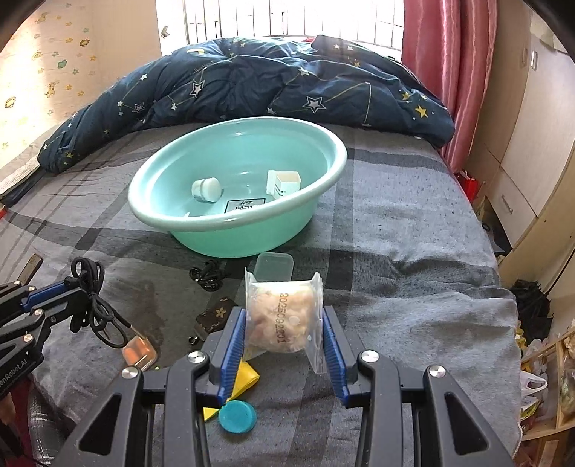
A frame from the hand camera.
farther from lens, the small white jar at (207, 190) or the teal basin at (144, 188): The small white jar
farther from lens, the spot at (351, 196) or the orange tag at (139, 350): The spot at (351, 196)
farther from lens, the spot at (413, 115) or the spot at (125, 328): The spot at (413, 115)
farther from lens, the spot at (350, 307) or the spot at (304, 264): The spot at (304, 264)
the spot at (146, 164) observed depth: 27.4 centimeters
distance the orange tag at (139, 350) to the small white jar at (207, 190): 23.9 centimeters
